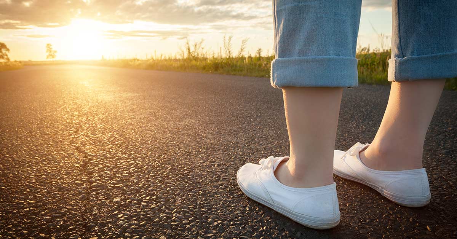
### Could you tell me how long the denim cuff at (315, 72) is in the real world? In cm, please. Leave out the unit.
14.1

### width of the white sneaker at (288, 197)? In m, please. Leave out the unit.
0.108

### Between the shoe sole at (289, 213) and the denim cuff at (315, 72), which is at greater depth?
shoe sole

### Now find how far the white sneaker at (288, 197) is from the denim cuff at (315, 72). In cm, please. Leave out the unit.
25.6

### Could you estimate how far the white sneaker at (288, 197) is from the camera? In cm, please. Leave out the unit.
77.1

